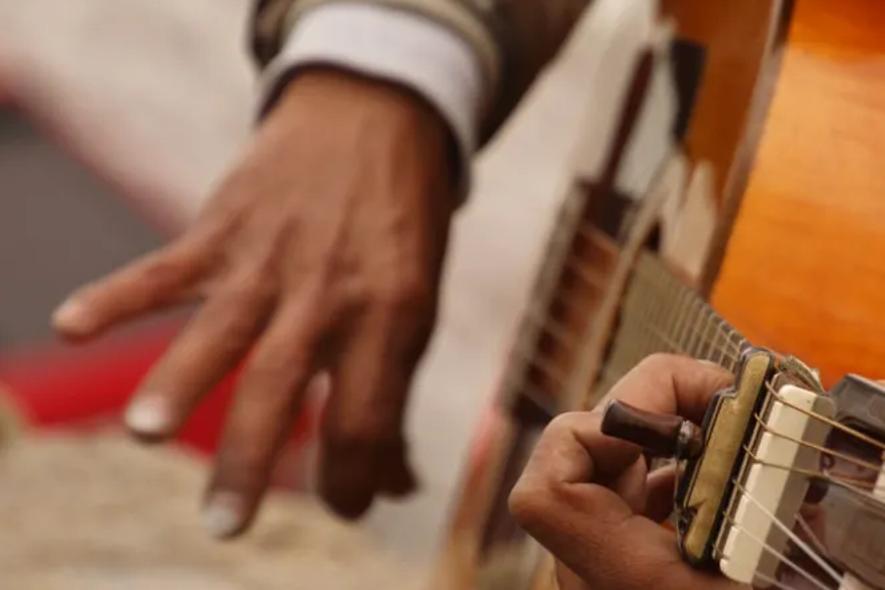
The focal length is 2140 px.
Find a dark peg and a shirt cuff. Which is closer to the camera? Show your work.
Dark peg: at (652, 431), depth: about 54.3 cm
Shirt cuff: at (390, 62), depth: about 87.3 cm
Compare the depths: 54.3 < 87.3
Answer: dark peg
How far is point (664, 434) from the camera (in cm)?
54.2
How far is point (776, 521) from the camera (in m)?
0.526
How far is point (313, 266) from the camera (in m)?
0.828
